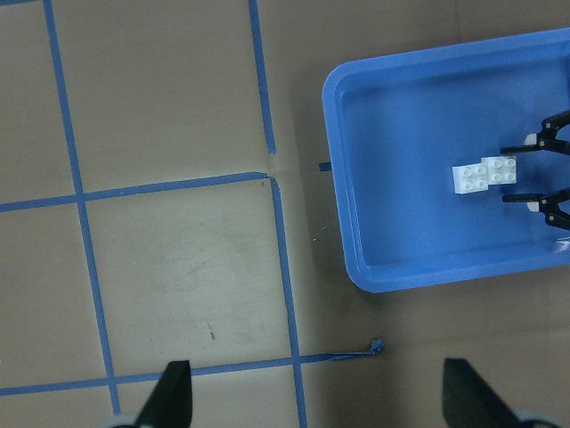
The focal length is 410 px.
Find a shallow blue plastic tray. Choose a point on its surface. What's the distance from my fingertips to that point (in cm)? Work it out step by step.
Where the fingertips would meet: at (319, 363), depth ≈ 16.0 cm
Shallow blue plastic tray: at (408, 116), depth ≈ 49.2 cm
Ahead = object depth − fingertip depth = 49.2 − 16.0 = 33.2 cm
Right of the fingertips ≈ 13.1 cm
Down from the fingertips ≈ -17.4 cm
Distance = √(ahead² + right² + down²) = √(33.2² + 13.1² + (-17.4)²) = 39.7 cm
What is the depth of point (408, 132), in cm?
49.4
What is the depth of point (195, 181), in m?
0.506
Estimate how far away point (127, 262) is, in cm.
51.8
